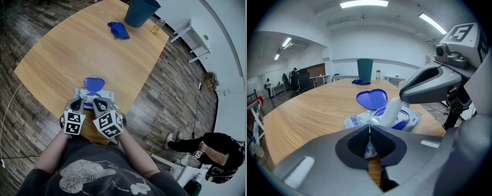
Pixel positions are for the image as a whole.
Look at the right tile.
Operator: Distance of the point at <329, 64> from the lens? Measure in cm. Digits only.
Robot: 232.0
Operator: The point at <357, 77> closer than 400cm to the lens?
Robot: Yes.
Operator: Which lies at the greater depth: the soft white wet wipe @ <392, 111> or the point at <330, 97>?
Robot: point at <330, 97>
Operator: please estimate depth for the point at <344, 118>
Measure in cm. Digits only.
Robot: 15.4
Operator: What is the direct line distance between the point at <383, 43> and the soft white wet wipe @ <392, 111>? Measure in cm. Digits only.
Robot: 298.8
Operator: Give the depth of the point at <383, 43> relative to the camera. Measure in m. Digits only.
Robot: 1.933
